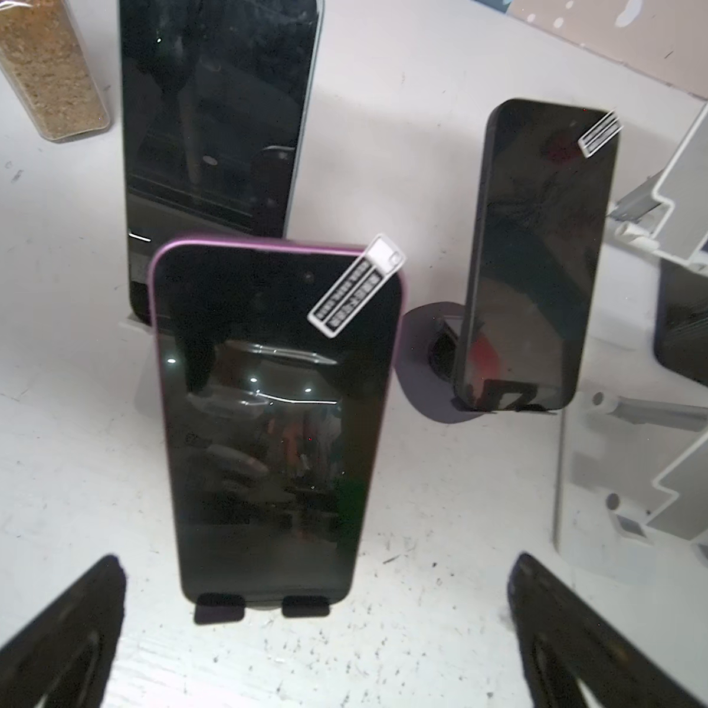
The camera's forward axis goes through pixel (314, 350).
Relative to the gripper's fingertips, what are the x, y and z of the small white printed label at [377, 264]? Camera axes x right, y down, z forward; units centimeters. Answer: (1.8, -7.1, 1.4)
